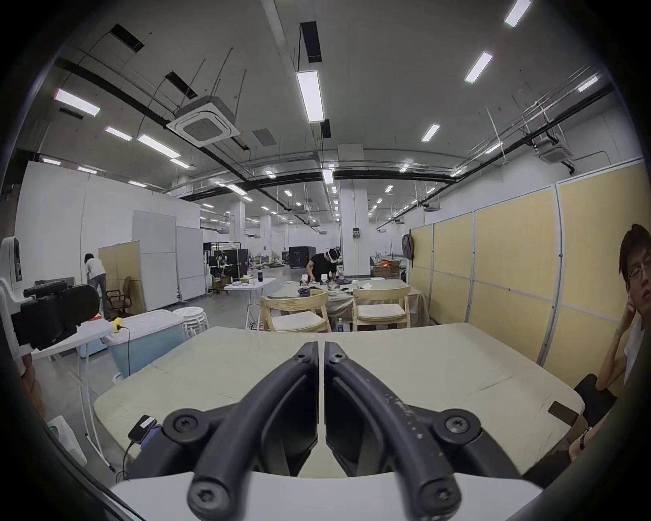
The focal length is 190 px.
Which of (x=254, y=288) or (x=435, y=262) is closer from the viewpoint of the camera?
(x=254, y=288)

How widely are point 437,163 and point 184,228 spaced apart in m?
9.632

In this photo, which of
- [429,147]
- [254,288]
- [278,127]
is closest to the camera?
[254,288]

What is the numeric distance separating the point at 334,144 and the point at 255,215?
4708mm

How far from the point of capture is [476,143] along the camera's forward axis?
17.107 ft

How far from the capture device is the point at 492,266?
122.3cm

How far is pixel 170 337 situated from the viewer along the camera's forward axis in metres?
0.890

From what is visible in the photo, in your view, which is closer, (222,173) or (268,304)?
(268,304)

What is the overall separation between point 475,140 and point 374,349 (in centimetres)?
867.6

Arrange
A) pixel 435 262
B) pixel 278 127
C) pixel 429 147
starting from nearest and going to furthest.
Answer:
pixel 435 262, pixel 278 127, pixel 429 147

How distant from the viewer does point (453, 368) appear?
0.694 m

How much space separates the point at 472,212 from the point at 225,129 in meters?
3.895

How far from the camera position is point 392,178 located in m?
6.310

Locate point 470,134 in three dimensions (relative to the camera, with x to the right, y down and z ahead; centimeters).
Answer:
(539.5, -471.5, 475.2)

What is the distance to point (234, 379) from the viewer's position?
2.352 ft

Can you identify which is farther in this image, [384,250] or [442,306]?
[384,250]

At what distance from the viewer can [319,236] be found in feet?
28.180

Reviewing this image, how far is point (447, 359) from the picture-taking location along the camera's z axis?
777 mm

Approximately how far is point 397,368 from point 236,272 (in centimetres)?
678.7

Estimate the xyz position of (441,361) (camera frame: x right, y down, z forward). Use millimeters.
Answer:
(586, 508, 774)

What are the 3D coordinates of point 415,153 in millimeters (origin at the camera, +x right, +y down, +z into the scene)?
(3931, -4685, 6967)

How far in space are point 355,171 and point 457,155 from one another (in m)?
5.154

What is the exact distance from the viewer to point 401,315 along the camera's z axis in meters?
1.686
